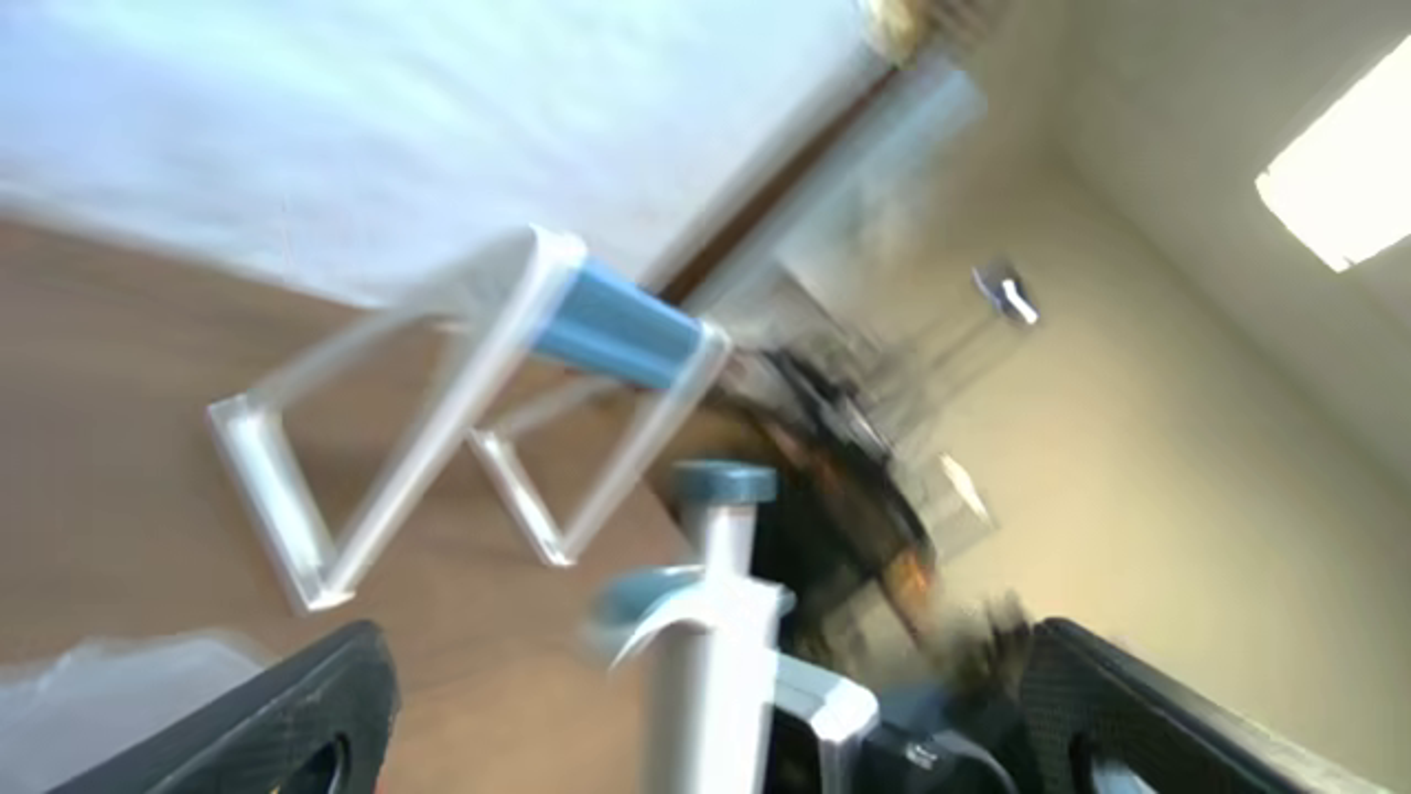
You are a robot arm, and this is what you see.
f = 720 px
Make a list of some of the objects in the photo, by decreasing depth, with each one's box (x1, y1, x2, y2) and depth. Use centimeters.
- ceiling light: [1254, 37, 1411, 271], 187.9 cm
- clear plastic bag: [0, 633, 269, 794], 31.4 cm

